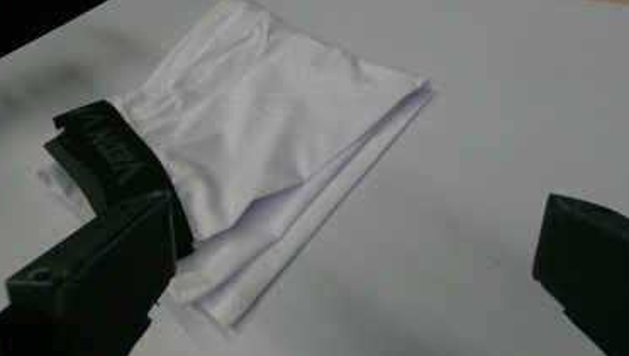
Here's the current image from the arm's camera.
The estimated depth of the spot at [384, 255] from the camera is 0.19 m.
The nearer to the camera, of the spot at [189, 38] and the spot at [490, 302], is the spot at [490, 302].
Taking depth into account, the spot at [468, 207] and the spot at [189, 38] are 0.27 m apart.
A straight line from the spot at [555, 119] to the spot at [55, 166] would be 0.35 m long.
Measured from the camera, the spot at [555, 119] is 0.22 m away.
